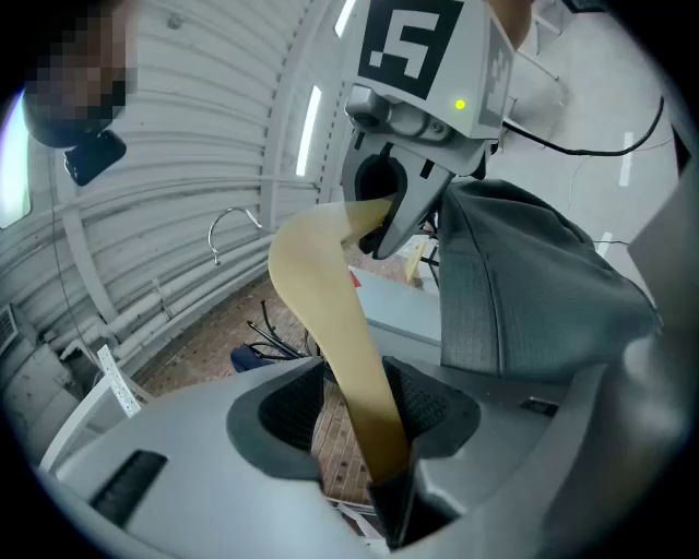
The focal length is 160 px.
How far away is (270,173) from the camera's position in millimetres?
1675

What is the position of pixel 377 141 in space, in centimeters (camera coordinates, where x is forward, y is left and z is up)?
(10.3, -2.0, 10.3)

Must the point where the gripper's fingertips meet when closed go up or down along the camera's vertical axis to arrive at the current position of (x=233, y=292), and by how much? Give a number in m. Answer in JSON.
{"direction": "down", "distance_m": 0.100}

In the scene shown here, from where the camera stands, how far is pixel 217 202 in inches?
51.43

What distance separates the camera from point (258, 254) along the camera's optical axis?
1699mm

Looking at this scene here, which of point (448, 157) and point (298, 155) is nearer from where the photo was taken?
point (448, 157)

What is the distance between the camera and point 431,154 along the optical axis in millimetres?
85

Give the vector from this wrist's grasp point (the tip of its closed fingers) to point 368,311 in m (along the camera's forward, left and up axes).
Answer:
(0.750, -0.085, -0.130)

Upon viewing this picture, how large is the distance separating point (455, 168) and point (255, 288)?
1923mm

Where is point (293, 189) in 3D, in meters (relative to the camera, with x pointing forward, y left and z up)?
(2.518, 0.982, 1.496)

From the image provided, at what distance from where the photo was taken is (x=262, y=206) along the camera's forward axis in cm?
190.7

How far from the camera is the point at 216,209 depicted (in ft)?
4.33

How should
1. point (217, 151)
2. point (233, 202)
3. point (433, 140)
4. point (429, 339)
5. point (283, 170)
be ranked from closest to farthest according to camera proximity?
1. point (433, 140)
2. point (429, 339)
3. point (217, 151)
4. point (233, 202)
5. point (283, 170)

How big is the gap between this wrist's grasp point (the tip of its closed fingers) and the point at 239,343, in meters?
1.36

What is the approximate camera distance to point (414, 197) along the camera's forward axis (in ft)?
0.35

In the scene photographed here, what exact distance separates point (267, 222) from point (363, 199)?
7.417ft

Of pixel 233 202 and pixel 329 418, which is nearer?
pixel 329 418

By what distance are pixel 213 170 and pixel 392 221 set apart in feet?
6.24

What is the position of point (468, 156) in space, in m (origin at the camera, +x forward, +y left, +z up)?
(0.073, -0.070, 0.072)

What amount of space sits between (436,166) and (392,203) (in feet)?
0.14

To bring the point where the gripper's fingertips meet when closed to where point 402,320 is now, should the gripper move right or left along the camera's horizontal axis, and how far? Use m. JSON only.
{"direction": "right", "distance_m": 0.273}

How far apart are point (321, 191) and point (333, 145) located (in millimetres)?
1077

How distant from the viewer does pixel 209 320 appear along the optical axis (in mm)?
1123

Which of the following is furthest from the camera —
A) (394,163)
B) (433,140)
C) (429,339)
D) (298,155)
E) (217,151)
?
(298,155)

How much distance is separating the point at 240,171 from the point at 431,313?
2253 millimetres

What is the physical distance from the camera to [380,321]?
0.82 metres

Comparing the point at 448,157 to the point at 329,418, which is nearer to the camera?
the point at 448,157
